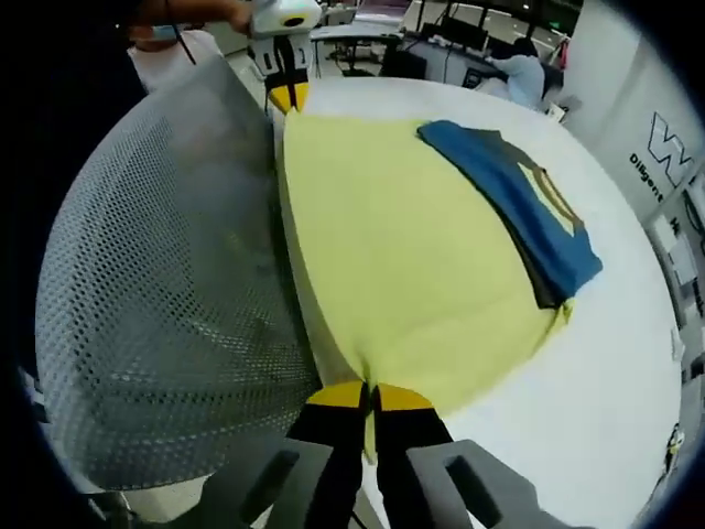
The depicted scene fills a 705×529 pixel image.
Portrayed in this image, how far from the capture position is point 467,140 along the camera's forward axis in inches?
11.35

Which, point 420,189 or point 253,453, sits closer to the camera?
point 253,453

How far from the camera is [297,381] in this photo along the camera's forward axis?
6.04 inches

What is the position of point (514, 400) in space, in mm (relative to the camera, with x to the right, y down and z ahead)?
(130, 109, 152)

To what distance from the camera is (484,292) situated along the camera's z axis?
0.188m

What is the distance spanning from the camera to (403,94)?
1.264 feet

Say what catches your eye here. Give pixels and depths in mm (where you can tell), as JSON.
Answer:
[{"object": "yellow cloth", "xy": [408, 243], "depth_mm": 202}, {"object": "person", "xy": [523, 72]}]

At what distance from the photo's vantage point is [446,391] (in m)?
0.149

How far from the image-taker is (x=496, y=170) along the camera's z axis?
264 millimetres

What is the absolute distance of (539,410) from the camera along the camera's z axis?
14.6 cm

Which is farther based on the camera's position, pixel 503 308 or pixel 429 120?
pixel 429 120

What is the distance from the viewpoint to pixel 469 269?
197mm

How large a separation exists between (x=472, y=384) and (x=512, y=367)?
47 mm

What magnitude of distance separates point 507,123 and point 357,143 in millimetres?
437

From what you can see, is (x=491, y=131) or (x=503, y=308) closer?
(x=503, y=308)

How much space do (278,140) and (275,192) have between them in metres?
0.109

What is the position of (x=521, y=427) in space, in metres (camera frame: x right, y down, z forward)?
(0.139, 0.135, 0.140)

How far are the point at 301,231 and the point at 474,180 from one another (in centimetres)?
22.0
